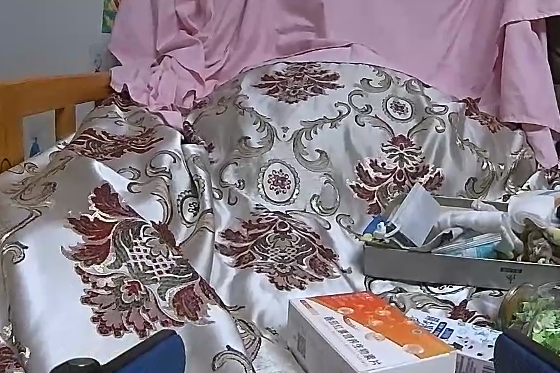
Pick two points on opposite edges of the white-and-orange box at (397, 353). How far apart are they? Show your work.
Actual span ~ 10.9 cm
Edge pixels: (303, 366), (451, 346)
Span in the image = sqrt((451 - 303)**2 + (366 - 346)**2) = 149 px
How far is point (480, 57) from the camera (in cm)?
116.2
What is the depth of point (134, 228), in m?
0.35
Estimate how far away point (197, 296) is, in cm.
33.3
